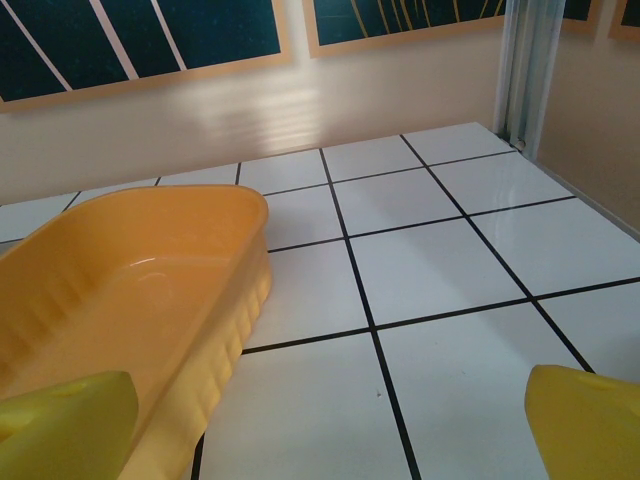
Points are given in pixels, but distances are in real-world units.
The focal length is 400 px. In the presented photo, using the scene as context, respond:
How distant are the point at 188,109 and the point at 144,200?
0.653ft

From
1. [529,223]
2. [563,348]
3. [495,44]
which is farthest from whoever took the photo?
[495,44]

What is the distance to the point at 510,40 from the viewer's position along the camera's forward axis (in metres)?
0.441

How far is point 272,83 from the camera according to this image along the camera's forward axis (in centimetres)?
44.7

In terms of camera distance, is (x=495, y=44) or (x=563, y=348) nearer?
(x=563, y=348)

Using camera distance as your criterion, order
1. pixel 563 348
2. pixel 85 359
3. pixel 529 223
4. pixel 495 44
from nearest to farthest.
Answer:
pixel 563 348 < pixel 85 359 < pixel 529 223 < pixel 495 44

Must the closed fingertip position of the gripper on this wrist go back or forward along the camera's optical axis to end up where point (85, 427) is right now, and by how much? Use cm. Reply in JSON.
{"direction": "back", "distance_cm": 1.8}

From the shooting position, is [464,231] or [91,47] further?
[91,47]

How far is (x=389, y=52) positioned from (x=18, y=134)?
0.431m

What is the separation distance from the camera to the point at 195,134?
0.469 meters

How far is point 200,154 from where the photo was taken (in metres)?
0.483

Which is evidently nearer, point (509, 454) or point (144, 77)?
point (509, 454)

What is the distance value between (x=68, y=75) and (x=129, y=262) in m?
0.252

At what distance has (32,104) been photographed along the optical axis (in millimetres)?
431

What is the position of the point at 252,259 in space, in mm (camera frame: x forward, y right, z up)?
(223, -38, -9)

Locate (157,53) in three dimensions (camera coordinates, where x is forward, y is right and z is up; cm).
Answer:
(41.8, -17.3, 20.4)

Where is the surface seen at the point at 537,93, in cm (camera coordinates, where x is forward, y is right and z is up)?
(44.7, 24.9, 17.2)

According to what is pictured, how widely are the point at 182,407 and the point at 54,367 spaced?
0.449ft

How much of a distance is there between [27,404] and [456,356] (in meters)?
0.196

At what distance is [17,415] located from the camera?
0.070 m

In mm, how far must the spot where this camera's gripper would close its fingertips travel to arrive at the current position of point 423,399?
124

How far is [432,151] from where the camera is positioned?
0.433m

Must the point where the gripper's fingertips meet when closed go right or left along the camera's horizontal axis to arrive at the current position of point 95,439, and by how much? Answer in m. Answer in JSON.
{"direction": "left", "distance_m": 0.047}

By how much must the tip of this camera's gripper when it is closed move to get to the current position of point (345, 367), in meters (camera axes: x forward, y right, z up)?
(0.128, 0.012, -0.034)

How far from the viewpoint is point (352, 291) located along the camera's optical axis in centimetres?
27.0

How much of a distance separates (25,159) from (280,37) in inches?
13.04

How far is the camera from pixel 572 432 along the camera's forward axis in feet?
0.250
